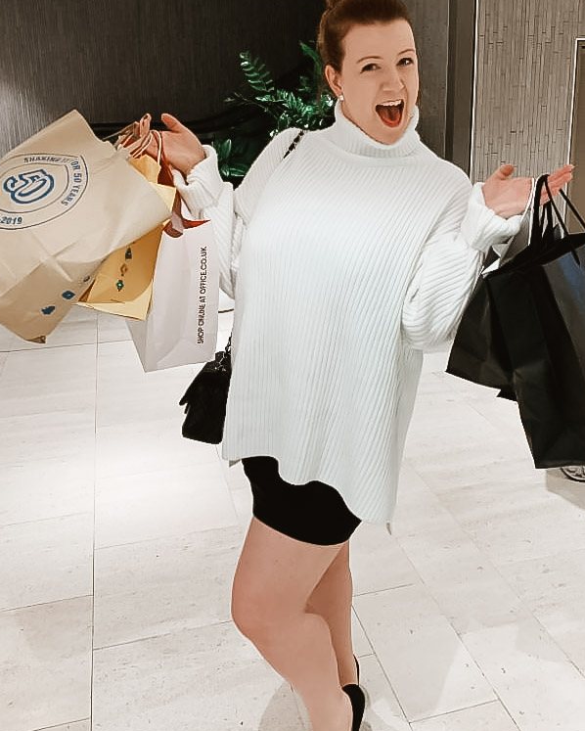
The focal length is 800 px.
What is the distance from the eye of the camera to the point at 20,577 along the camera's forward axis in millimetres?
2555

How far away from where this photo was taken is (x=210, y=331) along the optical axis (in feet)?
5.09

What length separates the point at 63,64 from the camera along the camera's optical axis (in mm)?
6230

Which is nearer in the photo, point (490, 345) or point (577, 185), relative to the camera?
point (490, 345)

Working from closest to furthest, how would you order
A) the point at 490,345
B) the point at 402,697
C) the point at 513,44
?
the point at 490,345, the point at 402,697, the point at 513,44

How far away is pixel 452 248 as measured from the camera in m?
1.29

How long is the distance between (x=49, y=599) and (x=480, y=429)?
6.51 ft

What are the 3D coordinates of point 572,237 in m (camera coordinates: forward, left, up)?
(1.42, -0.50, 0.23)

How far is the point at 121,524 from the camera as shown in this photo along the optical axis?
2846mm

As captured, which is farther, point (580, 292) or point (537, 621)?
point (537, 621)

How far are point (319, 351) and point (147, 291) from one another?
1.14 feet

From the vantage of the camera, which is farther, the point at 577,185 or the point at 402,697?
the point at 577,185

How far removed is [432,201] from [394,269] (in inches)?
5.7

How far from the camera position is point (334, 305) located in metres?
1.34

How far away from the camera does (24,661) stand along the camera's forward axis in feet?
7.18

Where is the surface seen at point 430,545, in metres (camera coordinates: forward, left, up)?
(2.67, -0.46, -0.60)

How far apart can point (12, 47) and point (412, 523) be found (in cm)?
510

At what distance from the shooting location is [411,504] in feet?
9.62

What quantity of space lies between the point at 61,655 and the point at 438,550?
1.21 metres

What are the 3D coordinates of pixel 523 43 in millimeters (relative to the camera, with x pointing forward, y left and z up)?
(4450, -1288, 1792)

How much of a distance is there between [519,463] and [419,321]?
6.93 ft

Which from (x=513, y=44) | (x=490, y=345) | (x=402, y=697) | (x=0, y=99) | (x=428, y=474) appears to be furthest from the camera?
(x=0, y=99)

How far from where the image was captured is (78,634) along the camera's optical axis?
89.8 inches
